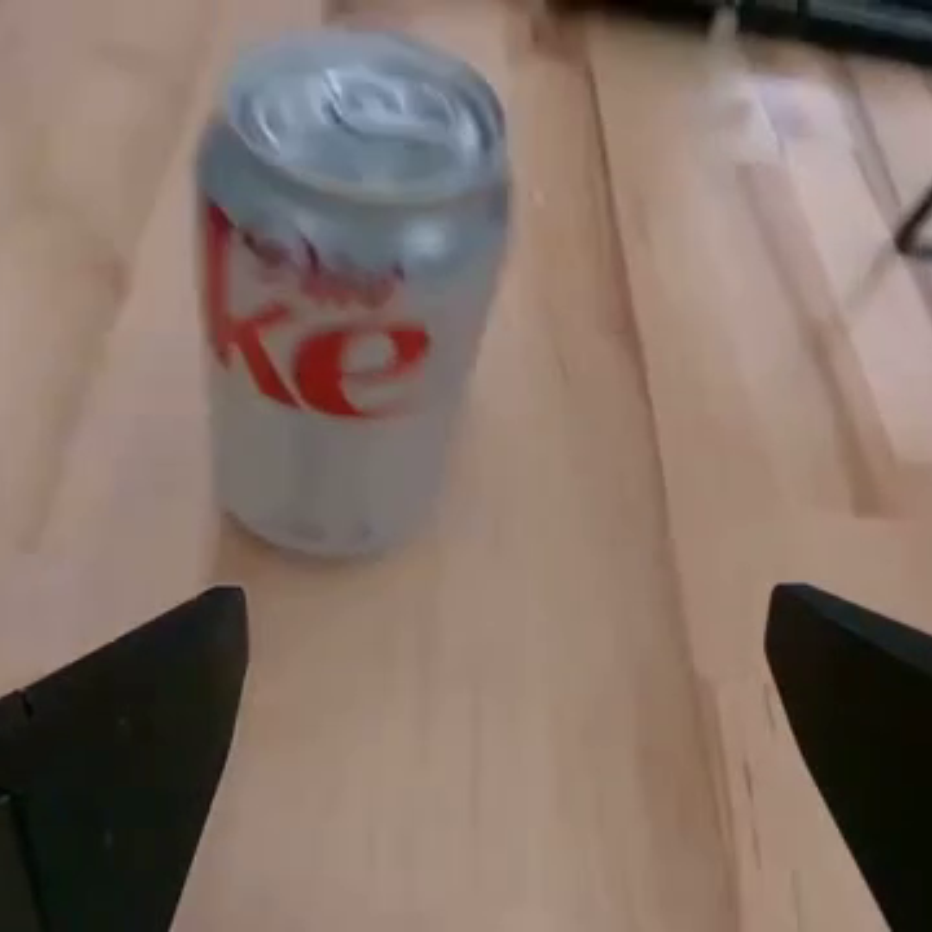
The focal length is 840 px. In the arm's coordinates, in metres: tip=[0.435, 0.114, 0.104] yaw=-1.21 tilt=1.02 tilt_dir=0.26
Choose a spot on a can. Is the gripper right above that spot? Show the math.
Can: pixel (350, 286)
Spot straight below the gripper: (402, 837)
Error right in the image ~ -0.026 m
Error up in the image ~ 0.070 m
Image right, in the arm's axes = (cos(yaw), sin(yaw)) = (cos(-1.21), sin(-1.21)) = (0.353, -0.936)
Image up, in the arm's axes = (-sin(yaw), cos(yaw)) = (0.936, 0.353)
Move = error right * image right + error up * image up = -0.026 * (0.353, -0.936) + 0.070 * (0.936, 0.353) = (0.056, 0.049) m
Goal = tip + move = (0.435, 0.114) + (0.056, 0.049) = (0.491, 0.163) m
Distance to move = sqrt(0.056**2 + 0.049**2) = 0.074 m
Lined up (within 0.02 m)? 0.074 >= 0.02, so no
